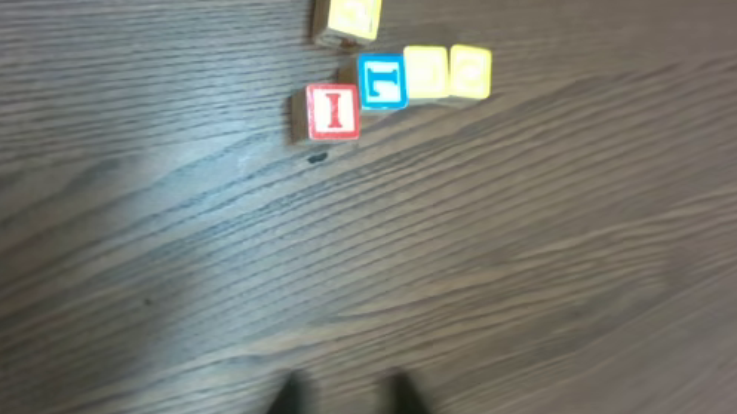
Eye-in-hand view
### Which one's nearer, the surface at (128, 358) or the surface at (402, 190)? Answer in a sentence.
The surface at (128, 358) is closer to the camera.

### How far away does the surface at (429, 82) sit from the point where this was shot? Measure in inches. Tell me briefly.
About 11.5 inches.

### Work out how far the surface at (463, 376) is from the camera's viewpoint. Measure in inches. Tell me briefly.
About 13.7 inches from the camera.

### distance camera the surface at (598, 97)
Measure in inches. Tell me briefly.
Approximately 15.6 inches.

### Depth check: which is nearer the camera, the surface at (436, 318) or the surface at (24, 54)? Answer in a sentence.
The surface at (24, 54) is in front.

